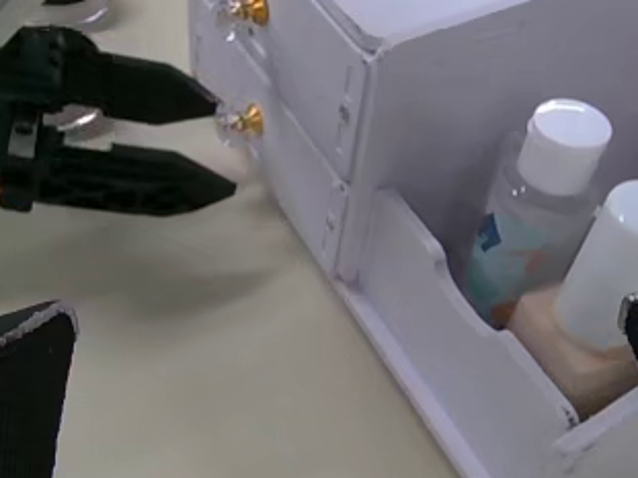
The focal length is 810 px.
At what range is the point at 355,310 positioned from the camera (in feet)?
1.040

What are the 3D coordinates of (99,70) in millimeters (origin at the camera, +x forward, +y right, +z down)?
(328, -91, -69)

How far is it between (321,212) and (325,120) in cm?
4.4

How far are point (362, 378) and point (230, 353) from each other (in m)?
0.051

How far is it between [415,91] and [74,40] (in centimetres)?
14.8

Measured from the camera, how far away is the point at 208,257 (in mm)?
340

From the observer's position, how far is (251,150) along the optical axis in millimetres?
362

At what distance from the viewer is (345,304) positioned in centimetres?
33.1

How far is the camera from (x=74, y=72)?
32.2 centimetres

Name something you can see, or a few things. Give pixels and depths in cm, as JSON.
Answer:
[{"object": "pale blue label", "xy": [501, 247], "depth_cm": 26.2}]

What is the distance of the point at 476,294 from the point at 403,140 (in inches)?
2.29

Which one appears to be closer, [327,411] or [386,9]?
[386,9]

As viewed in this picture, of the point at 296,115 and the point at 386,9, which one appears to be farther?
the point at 296,115

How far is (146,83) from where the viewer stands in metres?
0.340

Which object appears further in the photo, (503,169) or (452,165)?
(452,165)

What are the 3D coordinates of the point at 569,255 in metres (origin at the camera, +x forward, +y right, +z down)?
(0.253, 0.077, 0.005)

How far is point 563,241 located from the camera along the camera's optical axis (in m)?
0.250

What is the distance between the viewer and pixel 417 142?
280 mm
